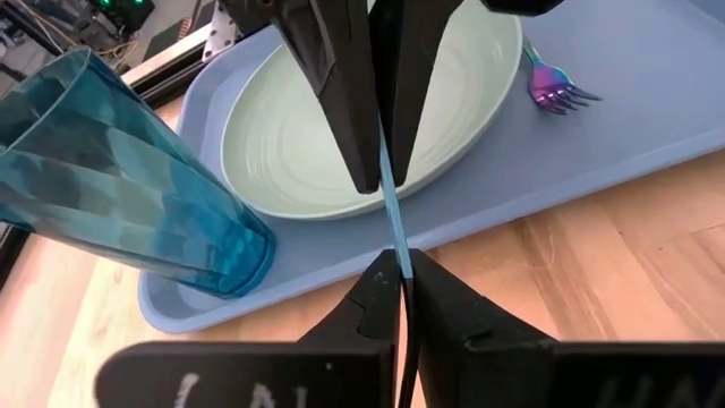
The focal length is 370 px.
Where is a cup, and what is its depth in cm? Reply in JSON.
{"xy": [108, 180], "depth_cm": 17.1}
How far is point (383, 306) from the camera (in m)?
0.07
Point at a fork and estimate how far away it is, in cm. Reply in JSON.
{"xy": [553, 86], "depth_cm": 23.7}
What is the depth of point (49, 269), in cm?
40.2
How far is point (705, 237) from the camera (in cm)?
16.7
